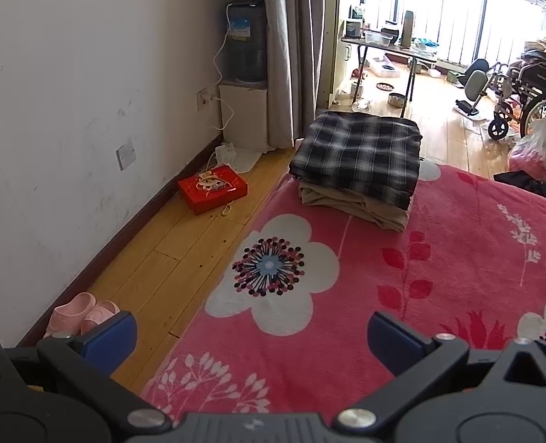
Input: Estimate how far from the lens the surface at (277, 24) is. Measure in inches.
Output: About 53.8 inches.
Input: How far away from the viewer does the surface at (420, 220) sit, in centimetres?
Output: About 71.0 centimetres.
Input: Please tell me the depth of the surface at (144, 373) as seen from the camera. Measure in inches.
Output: About 37.3 inches.
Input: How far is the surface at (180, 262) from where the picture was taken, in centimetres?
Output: About 126.6 centimetres.
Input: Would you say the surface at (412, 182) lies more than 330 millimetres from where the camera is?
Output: Yes.
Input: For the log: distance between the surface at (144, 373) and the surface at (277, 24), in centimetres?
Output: About 142.2 centimetres.
